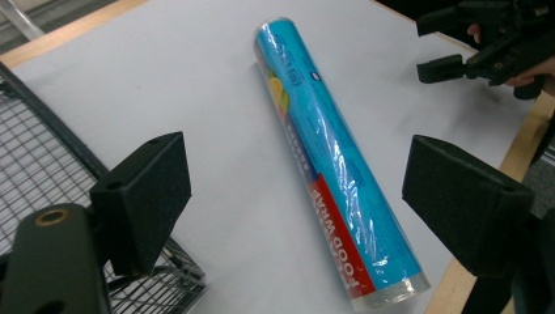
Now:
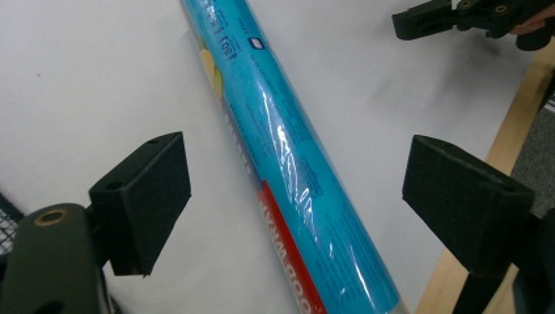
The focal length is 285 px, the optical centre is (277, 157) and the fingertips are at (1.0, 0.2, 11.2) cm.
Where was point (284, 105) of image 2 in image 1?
[336, 121]
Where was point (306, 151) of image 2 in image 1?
[352, 154]
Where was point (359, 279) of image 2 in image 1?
[392, 248]
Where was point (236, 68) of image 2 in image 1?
[300, 92]
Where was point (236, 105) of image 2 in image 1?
[299, 118]
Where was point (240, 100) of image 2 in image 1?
[303, 115]
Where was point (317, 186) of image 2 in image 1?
[360, 179]
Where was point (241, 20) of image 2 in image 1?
[304, 59]
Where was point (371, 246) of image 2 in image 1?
[398, 227]
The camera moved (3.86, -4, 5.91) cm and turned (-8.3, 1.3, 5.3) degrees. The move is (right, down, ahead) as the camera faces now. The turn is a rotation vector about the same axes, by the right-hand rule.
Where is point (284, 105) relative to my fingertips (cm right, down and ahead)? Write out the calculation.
In image 1: (336, 121)
Lens distortion: small
Corrected for the turn = (336, 121) rotated by (8.3, -1.3, -5.3) degrees = (325, 73)
Shift in x = 325 − 284 = 41 px
Pixels from centre = 325 − 277 = 48 px
Depth = (focal length × move right − pixels from centre × move ahead) / shift = (285 × 3.86 − 48 × 5.91) / 41 = (1100.1 − 283.68) / 41 = 816.42 / 41 = 19.9 cm
Right of the camera = (x − centre x) × depth / focal length = (284 − 277) × 19.9 / 285 = 0.5 cm
Down from the camera = (y − centre y) × depth / focal length = (105 − 157) × 19.9 / 285 = -3.6 cm
Offset = (right, down, depth) − fingertips = (0.5, -3.6, 19.9) − (1.0, 0.2, 11.2) = (-0.5, -3.8, 8.7) cm
Between the fingers? no
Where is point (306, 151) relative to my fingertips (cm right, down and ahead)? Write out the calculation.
In image 1: (352, 154)
Lens distortion: small
Corrected for the turn = (352, 154) rotated by (8.3, -1.3, -5.3) degrees = (344, 106)
Shift in y = 106 − 151 = -45 px
Pixels from centre = 106 − 157 = -51 px
Depth = (focal length × move down − pixels from centre × move ahead) / shift = (285 × (-4) − (-51) × 5.91) / (-45) = (-1140 − (-301.41)) / (-45) = -838.59 / (-45) = 18.6 cm
Right of the camera = (x − centre x) × depth / focal length = (306 − 277) × 18.6 / 285 = 1.9 cm
Down from the camera = (y − centre y) × depth / focal length = (151 − 157) × 18.6 / 285 = -0.4 cm
Offset = (right, down, depth) − fingertips = (1.9, -0.4, 18.6) − (1.0, 0.2, 11.2) = (0.9, -0.6, 7.4) cm
Between the fingers? no
